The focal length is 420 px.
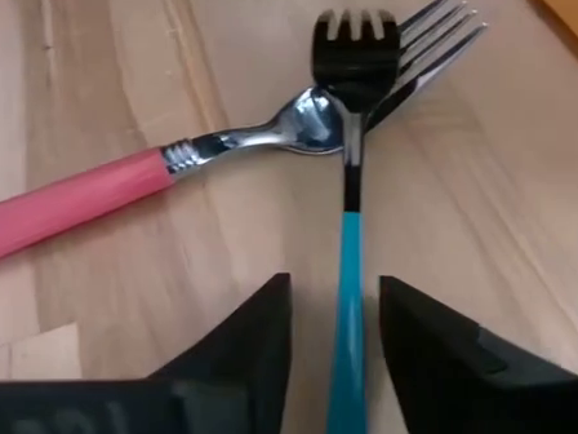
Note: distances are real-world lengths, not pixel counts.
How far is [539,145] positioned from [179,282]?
0.111 metres

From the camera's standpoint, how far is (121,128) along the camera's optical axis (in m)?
0.137

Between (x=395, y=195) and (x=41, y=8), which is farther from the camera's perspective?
(x=41, y=8)

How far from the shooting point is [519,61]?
13.7 cm

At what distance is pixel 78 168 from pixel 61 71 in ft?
0.142

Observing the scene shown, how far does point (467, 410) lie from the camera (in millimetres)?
60

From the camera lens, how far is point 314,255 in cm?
11.3

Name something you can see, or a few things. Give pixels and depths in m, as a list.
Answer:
- pink-handled fork (35,218): 0.116 m

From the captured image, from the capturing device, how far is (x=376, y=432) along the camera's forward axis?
9.3 cm

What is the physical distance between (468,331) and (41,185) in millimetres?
125

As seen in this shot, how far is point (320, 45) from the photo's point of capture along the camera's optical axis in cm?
10.9

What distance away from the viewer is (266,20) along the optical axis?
154 mm

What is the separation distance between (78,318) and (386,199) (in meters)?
0.089

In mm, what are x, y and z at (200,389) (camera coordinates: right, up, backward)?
(-8, -15, -38)

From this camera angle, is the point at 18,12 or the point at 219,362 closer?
the point at 219,362

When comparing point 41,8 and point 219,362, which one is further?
point 41,8

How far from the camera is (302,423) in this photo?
0.316 ft

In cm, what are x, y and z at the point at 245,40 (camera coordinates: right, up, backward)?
(-1.5, 6.3, -15.0)
